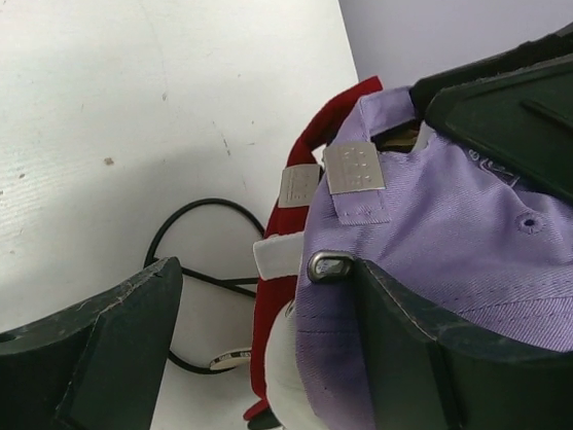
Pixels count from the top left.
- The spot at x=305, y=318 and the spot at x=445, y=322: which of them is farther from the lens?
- The spot at x=305, y=318
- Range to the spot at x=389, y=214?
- 14.7 cm
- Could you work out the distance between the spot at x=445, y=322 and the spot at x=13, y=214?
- 24.4 cm
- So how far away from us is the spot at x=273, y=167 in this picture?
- 40.9 cm
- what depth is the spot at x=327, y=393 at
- 13.3 cm
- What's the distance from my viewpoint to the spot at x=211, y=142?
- 35.2 cm
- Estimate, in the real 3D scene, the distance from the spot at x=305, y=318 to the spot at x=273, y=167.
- 28.4 cm
